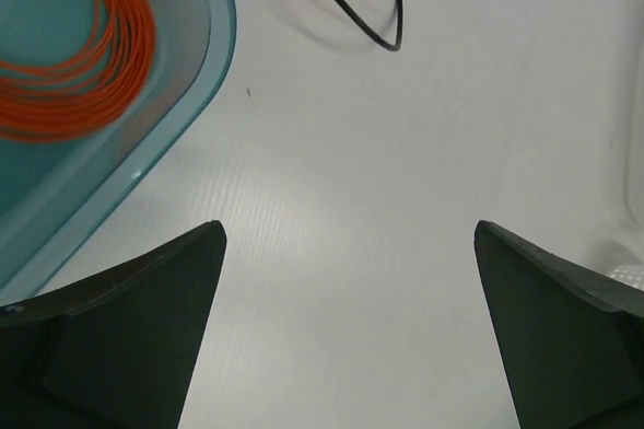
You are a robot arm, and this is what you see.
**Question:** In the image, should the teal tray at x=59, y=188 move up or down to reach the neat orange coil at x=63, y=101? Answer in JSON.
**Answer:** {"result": "up"}

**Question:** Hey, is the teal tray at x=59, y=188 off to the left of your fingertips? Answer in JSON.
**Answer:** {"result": true}

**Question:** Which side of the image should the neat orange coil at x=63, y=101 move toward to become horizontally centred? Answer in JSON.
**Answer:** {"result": "right"}

